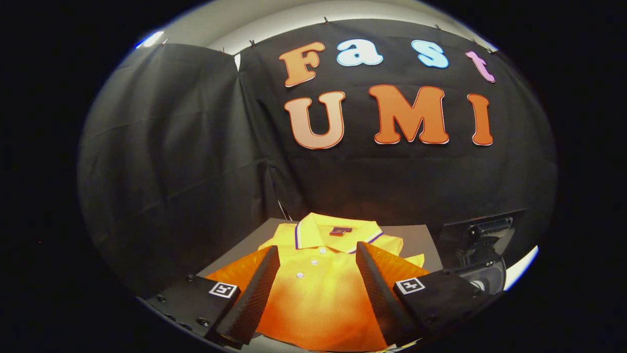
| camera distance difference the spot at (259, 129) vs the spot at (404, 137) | 19.0 centimetres |
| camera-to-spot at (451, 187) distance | 60.4 centimetres |
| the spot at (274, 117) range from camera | 80.6 centimetres |
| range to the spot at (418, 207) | 70.2 centimetres |
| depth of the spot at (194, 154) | 53.1 centimetres |
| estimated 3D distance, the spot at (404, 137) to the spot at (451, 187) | 39.3 centimetres |
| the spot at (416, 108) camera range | 56.8 centimetres |
